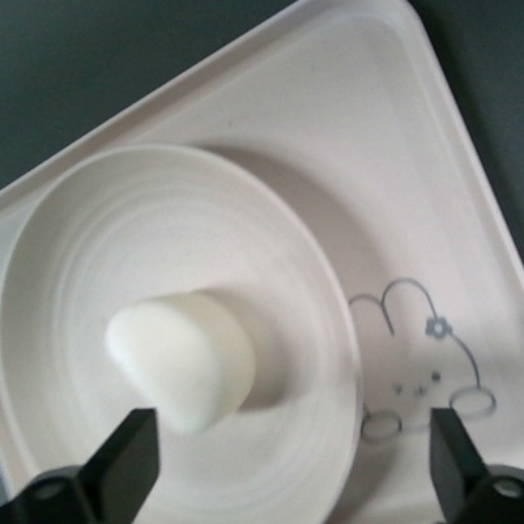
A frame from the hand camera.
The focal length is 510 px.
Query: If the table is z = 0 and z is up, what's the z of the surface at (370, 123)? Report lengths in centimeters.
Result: Its height is 0 cm.
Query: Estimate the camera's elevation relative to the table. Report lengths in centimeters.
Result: The camera is at 21 cm.
